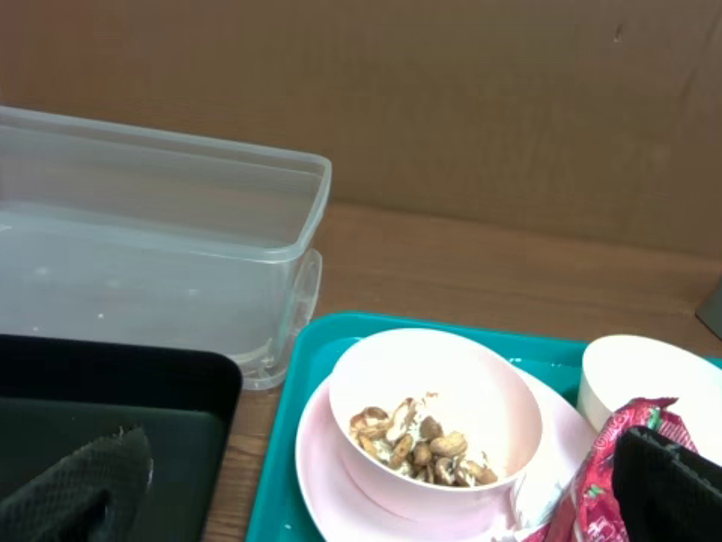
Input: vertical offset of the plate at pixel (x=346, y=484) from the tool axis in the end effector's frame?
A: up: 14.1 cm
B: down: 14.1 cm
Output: B: down: 14.1 cm
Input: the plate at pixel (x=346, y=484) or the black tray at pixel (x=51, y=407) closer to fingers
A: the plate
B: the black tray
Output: A: the plate
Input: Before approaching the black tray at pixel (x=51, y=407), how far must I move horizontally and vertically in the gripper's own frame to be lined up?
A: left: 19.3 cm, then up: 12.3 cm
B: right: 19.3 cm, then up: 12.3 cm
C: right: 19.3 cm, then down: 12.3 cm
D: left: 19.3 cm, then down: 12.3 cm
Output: D: left: 19.3 cm, then down: 12.3 cm
